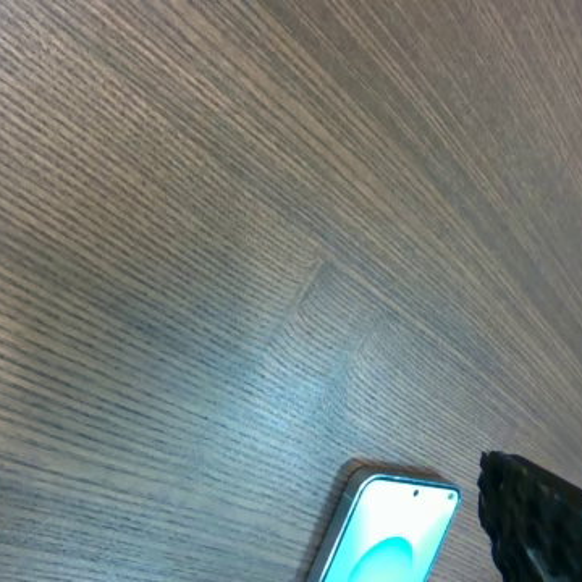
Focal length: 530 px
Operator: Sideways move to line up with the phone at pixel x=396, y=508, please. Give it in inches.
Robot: 2.5 inches right
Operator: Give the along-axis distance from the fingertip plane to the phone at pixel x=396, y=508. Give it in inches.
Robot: Roughly 3.3 inches
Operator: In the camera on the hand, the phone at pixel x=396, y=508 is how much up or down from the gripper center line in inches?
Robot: 4.1 inches down
